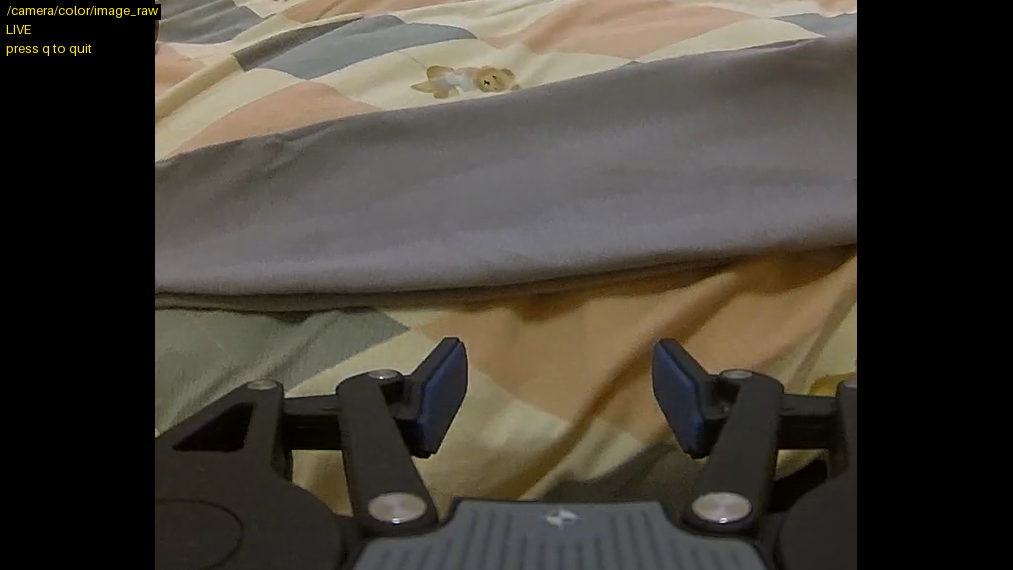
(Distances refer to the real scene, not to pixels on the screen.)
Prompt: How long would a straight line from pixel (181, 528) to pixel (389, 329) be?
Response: 187 millimeters

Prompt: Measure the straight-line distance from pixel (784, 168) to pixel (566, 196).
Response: 124 millimeters

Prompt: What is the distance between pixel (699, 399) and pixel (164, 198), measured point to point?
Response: 349 millimeters

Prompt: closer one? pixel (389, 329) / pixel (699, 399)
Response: Pixel (699, 399)

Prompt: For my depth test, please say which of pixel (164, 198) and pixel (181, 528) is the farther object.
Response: Pixel (164, 198)

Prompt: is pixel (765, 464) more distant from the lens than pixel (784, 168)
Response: No

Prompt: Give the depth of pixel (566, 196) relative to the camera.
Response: 280 millimeters

